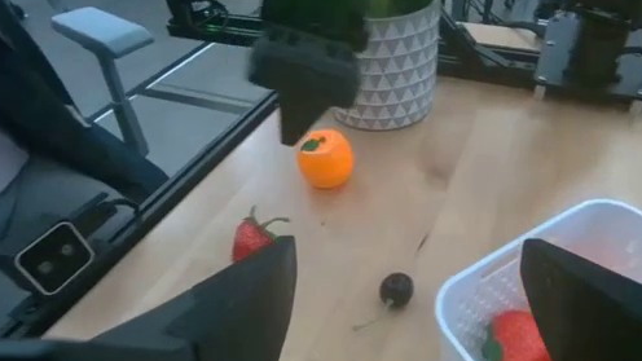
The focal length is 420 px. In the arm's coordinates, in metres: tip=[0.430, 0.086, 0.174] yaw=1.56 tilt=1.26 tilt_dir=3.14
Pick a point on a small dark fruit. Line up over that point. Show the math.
Small dark fruit: pixel (396, 287)
Spot straight below the gripper: below the picture
Offset right in the picture ≈ 0.003 m
Offset up in the picture ≈ 0.118 m
Picture right, in the arm's axes = (cos(yaw), sin(yaw)) = (cos(1.56), sin(1.56)) = (0.011, 1.000)
Picture up, in the arm's axes = (-sin(yaw), cos(yaw)) = (-1.000, 0.011)
Move = offset right × picture right + offset up × picture up = 0.003 × (0.011, 1.000) + 0.118 × (-1.000, 0.011) = (-0.118, 0.004) m
Target = tip + move = (0.430, 0.086) + (-0.118, 0.004) = (0.312, 0.090) m
Length of the move = √((-0.118)² + 0.004²) = 0.118 m
Lined up to begin with (within 0.02 m)? 0.118 ≥ 0.02, so no
